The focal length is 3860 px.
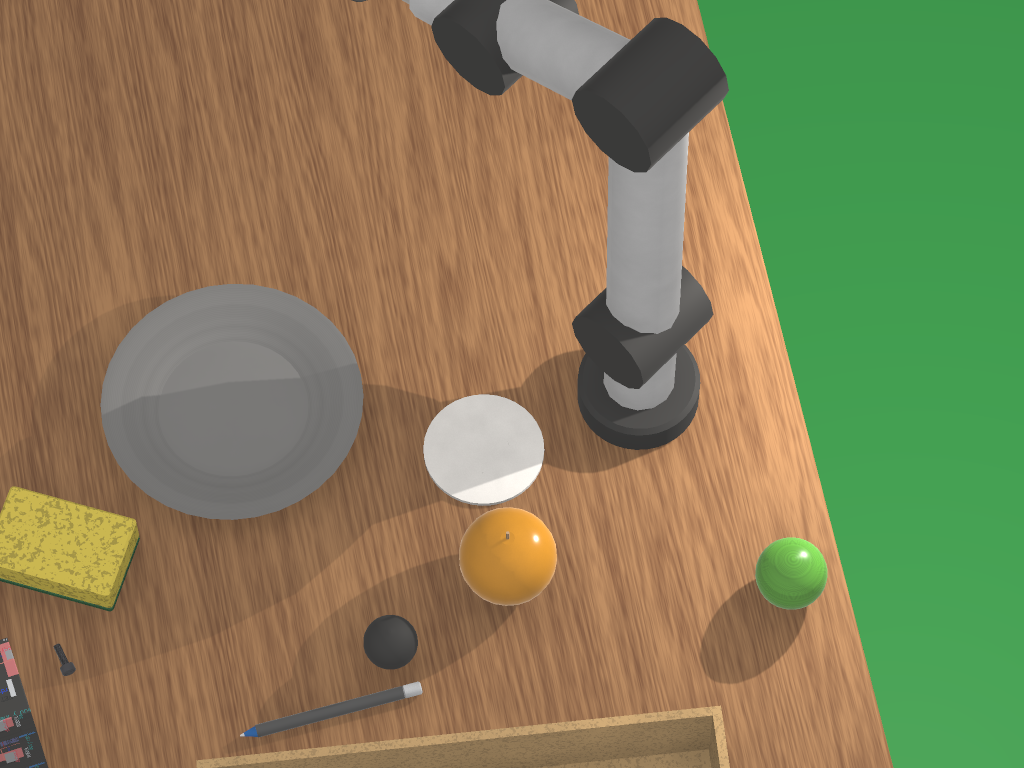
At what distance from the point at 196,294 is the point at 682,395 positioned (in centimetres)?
40.8

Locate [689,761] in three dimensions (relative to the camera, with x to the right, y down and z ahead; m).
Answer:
(0.138, 0.293, 2.994)

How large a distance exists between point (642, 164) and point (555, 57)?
0.390ft

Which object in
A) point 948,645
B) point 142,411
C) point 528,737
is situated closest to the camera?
point 528,737

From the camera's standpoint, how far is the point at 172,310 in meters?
3.15

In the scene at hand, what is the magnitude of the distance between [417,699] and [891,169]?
4.143ft

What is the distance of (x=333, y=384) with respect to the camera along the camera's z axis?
10.265 feet

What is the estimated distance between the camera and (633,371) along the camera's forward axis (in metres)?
2.99

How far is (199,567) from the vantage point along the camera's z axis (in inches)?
120.92

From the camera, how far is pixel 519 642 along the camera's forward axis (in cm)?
304.2

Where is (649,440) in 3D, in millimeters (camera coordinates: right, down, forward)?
(110, 45, 3097)

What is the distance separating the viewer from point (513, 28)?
2.81 metres

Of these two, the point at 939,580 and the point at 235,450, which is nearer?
the point at 235,450

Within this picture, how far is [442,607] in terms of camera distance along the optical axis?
305.5 cm

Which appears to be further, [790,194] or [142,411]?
[790,194]

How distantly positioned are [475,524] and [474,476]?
0.09 m

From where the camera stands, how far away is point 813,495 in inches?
121.94
